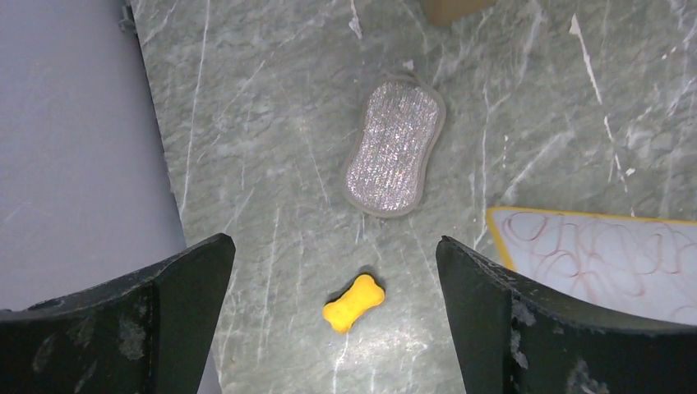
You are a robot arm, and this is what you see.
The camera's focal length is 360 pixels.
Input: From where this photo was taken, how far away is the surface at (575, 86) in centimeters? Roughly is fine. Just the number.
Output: 38
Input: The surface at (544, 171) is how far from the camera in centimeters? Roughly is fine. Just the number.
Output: 38
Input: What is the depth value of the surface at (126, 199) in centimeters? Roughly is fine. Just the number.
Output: 40
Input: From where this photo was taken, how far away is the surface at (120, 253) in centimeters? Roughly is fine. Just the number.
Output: 37
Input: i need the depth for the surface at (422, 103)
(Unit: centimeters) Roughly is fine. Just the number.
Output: 38
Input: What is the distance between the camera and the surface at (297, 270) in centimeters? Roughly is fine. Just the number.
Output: 43
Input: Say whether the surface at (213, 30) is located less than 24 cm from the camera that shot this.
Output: No
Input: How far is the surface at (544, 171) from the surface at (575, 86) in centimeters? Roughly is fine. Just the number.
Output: 10
